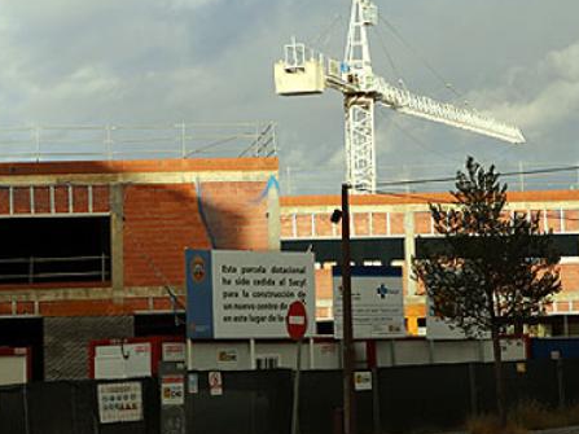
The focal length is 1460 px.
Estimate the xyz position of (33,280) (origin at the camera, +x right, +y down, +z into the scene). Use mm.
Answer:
(-9064, 2251, 51335)

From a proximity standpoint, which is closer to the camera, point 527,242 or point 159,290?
point 527,242

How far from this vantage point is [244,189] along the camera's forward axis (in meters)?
52.1

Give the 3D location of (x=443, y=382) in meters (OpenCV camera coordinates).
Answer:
(3.85, 4.16, 37.19)

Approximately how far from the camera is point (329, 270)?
7685cm

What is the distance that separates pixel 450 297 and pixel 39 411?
11017 mm

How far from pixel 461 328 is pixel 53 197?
63.4ft

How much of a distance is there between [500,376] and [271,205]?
19.0m

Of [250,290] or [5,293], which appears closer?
[250,290]

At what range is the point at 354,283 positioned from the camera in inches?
1662

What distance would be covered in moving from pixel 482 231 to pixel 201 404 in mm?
8294

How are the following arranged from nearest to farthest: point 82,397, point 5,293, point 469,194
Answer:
point 82,397 < point 469,194 < point 5,293

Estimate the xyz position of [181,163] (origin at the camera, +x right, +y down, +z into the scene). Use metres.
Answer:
(-3.81, -1.88, 51.61)

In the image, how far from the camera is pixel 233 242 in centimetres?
5144

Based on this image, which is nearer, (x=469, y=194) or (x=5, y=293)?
(x=469, y=194)

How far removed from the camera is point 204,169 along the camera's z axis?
51.7 meters

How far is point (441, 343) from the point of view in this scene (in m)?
44.5

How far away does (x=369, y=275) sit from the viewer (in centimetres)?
4372

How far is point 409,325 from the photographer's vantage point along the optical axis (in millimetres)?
75946

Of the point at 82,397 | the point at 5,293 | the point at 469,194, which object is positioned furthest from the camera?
the point at 5,293

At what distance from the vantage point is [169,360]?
3657cm

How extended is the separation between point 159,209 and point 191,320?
1472 centimetres

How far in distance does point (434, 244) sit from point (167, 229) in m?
13.1
